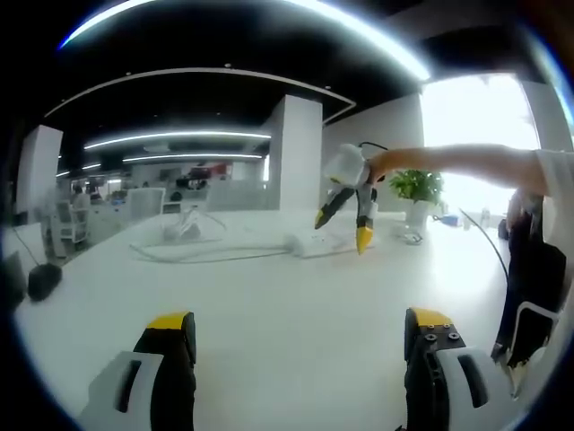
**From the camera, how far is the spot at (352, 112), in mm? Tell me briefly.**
The spot at (352, 112) has a depth from the camera of 2721mm.

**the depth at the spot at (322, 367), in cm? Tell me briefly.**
Seen from the camera, the spot at (322, 367) lies at a depth of 10.4cm.

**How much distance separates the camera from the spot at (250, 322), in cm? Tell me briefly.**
The camera is separated from the spot at (250, 322) by 15.5cm.

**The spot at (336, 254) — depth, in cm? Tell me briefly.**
The camera sees the spot at (336, 254) at a depth of 36.6cm.

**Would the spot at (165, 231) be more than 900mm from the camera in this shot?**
No.

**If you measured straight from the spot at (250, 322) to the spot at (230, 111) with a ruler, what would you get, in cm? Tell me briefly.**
The straight-line distance between the spot at (250, 322) and the spot at (230, 111) is 393.5cm.

